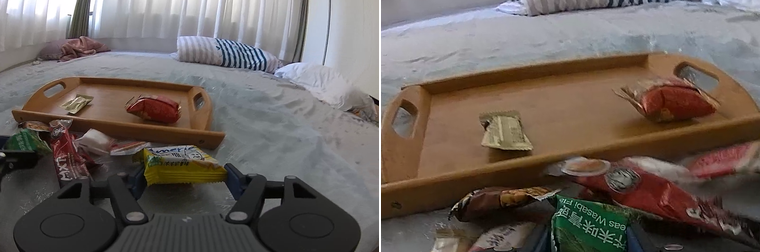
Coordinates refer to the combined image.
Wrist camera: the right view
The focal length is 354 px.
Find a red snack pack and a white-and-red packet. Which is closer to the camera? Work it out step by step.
Red snack pack: pixel (673, 103), depth: about 31.5 cm
White-and-red packet: pixel (729, 159), depth: about 22.7 cm
Compare the depths: 22.7 < 31.5
Closer to the camera: white-and-red packet
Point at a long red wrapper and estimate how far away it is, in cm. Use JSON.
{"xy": [659, 197], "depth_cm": 18.3}
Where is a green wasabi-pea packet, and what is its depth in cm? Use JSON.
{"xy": [588, 242], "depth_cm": 14.0}
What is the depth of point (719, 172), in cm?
22.4
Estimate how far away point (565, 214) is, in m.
0.150
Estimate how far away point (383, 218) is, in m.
0.219
